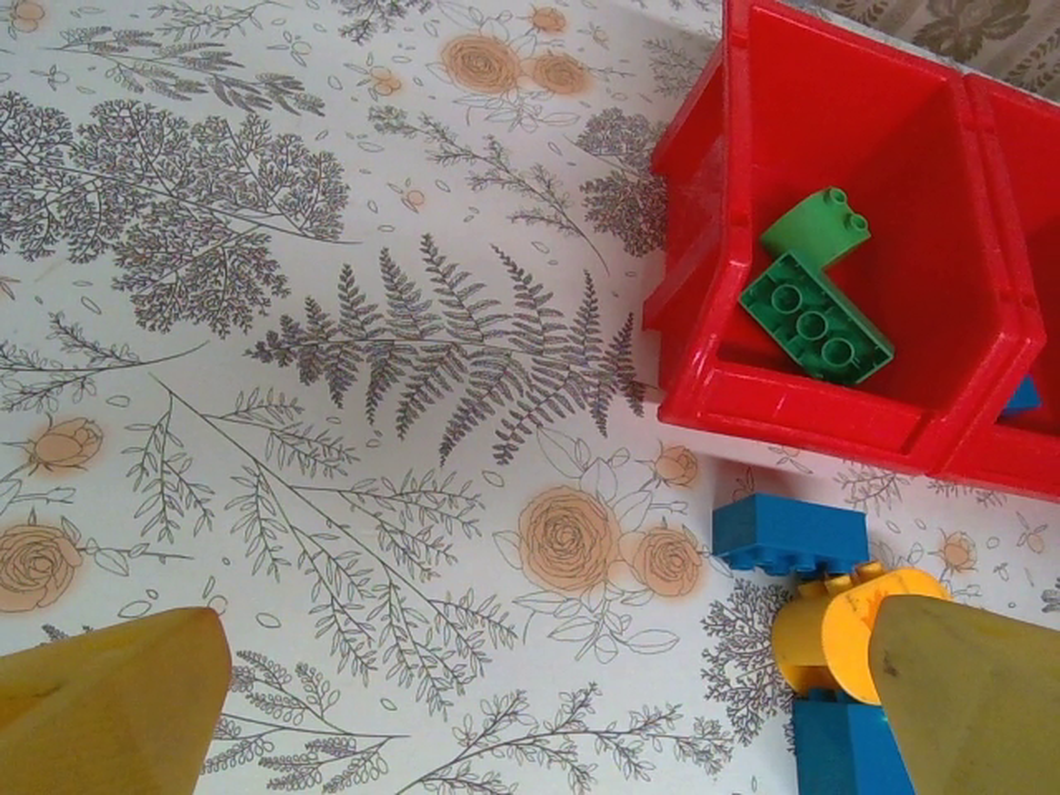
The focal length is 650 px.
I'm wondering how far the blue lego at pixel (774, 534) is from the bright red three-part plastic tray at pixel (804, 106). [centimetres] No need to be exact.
20 cm
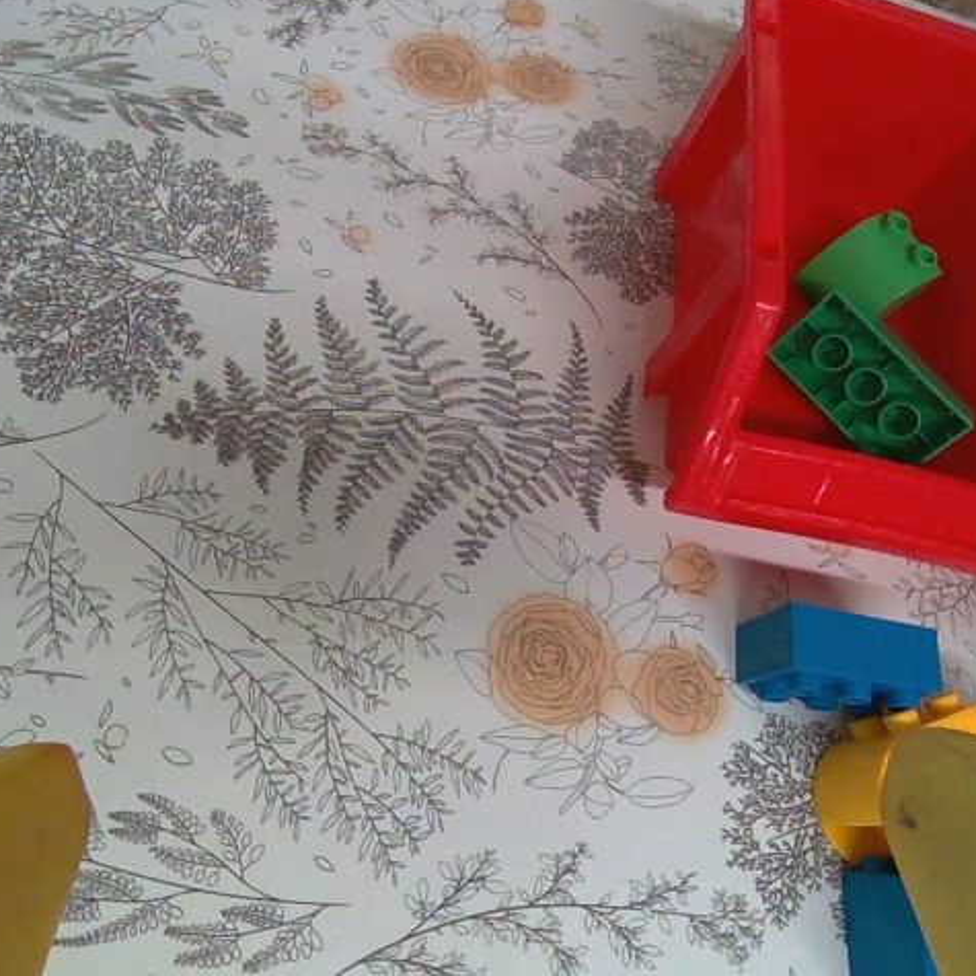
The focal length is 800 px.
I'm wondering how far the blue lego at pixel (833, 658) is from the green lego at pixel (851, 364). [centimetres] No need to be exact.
11 cm
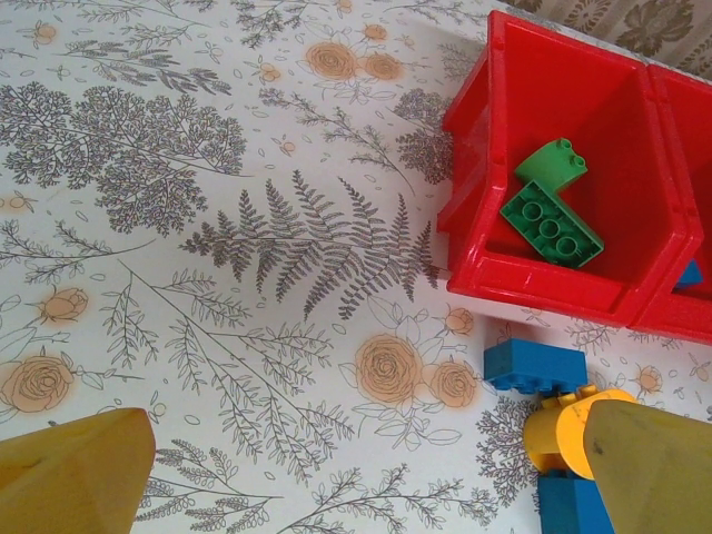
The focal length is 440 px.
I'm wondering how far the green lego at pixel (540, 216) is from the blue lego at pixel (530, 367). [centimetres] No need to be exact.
11 cm
